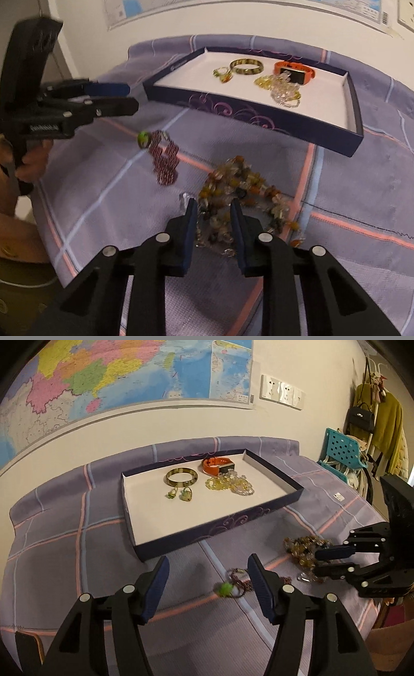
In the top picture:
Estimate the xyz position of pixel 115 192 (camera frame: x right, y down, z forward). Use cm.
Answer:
(-9.1, 2.5, 16.2)

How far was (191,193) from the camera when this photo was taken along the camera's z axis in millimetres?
151

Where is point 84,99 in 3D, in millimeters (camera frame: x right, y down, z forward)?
(-106, -57, 119)

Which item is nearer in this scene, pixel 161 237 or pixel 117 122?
pixel 161 237

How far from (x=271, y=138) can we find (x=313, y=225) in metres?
0.10

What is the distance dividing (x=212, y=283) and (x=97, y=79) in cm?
55.0

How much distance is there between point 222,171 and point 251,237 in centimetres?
8.0

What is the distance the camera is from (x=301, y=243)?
10.8 cm

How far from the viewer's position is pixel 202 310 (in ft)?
0.30

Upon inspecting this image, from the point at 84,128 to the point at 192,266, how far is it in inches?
11.09

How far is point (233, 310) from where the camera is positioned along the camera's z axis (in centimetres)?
8.9

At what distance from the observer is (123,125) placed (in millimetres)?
232

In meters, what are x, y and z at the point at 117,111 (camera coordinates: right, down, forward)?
(-0.083, -0.051, 0.144)

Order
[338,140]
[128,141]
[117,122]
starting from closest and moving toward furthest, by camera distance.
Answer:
[338,140], [128,141], [117,122]

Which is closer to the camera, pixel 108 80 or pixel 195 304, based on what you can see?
pixel 195 304

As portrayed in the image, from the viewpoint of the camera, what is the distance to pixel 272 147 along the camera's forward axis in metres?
0.17

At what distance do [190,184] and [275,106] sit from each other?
149 millimetres

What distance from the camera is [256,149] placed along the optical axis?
0.17 m

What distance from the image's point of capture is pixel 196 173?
0.535 ft

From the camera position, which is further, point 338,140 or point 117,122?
point 117,122

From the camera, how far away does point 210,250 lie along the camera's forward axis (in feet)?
0.39

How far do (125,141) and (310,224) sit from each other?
219 mm

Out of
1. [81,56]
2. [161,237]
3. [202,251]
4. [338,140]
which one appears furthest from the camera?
[81,56]
